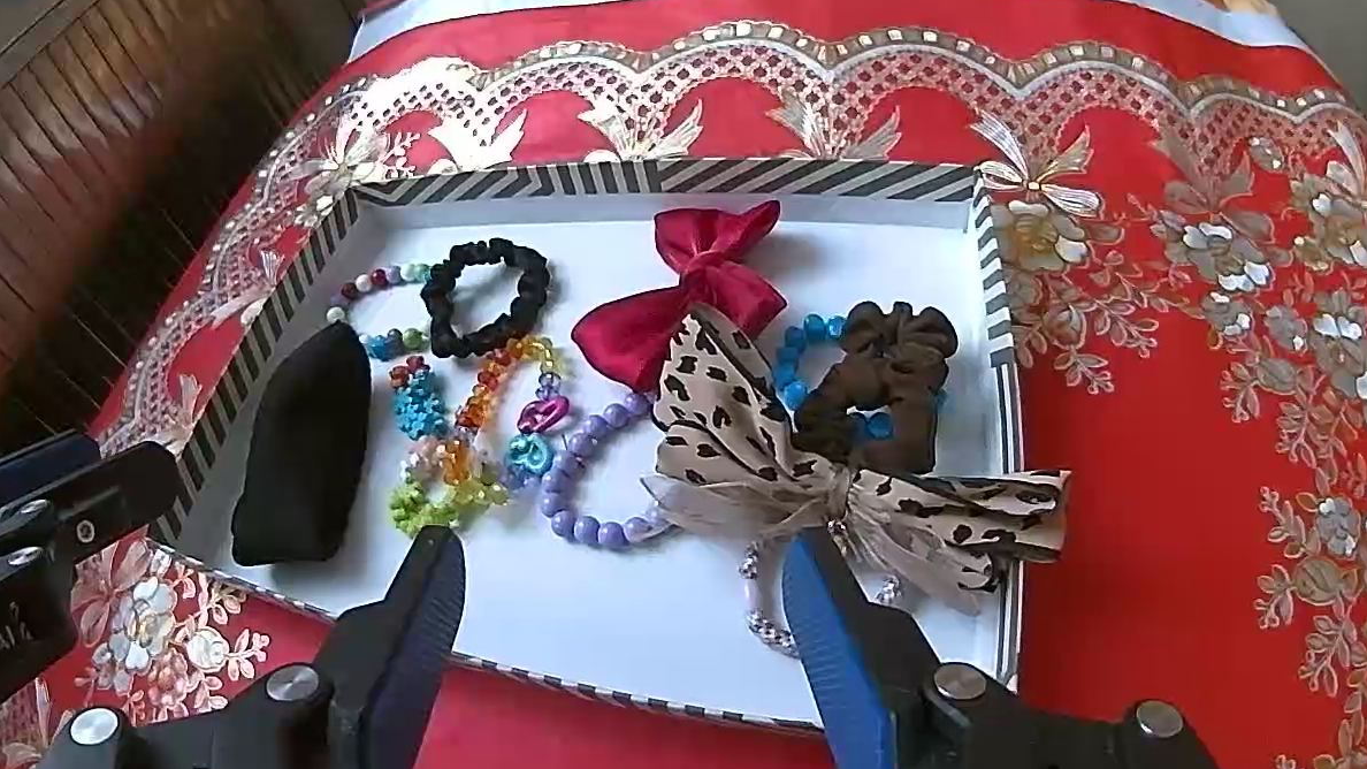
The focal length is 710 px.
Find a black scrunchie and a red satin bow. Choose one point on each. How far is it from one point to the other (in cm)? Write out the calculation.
Black scrunchie: pixel (533, 288), depth ≈ 32.3 cm
Red satin bow: pixel (621, 334), depth ≈ 27.6 cm
Difference in the image plane ≈ 4.6 cm
Depth difference = 32.3 - 27.6 = 4.7 cm
Straight-line distance = sqrt(difference in the image plane^2 + depth difference^2) = sqrt(4.6^2 + 4.7^2) = 6.6 cm
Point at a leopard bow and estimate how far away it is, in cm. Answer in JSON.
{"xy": [737, 480], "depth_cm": 21.8}
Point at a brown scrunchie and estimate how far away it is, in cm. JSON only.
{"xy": [891, 365], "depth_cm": 22.2}
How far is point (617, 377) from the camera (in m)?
0.267
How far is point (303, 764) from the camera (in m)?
0.064
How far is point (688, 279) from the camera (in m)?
0.286
